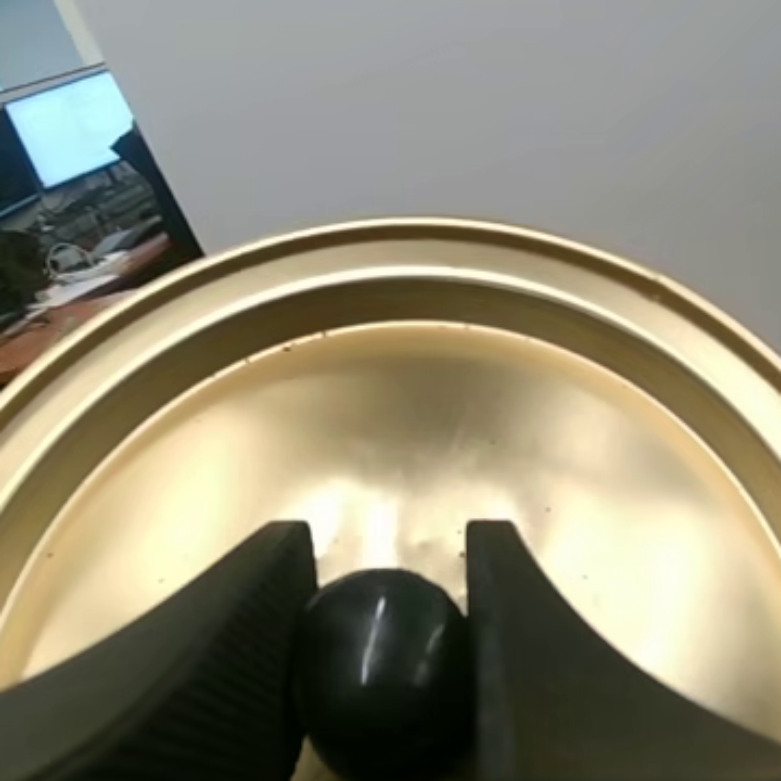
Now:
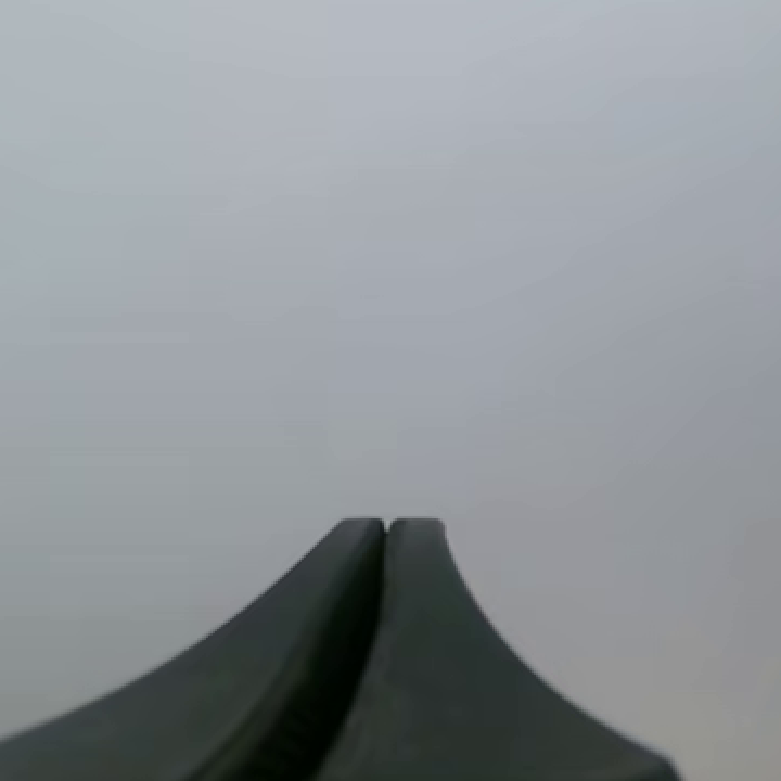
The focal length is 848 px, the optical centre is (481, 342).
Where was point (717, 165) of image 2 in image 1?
out of view
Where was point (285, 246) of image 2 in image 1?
out of view
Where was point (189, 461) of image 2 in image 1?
[455, 51]
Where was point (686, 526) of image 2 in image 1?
out of view
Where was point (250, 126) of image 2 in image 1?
out of view
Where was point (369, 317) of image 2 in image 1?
out of view
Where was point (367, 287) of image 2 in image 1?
out of view
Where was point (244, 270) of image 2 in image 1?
out of view
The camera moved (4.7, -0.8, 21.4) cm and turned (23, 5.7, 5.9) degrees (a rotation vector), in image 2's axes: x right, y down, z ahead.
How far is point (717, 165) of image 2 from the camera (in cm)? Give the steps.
Same point in image 1: out of view, so can't triangulate
Estimated depth ~ 33.6 cm
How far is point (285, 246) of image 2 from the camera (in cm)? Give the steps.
Same point in image 1: out of view, so can't triangulate
Estimated depth ~ 35.7 cm
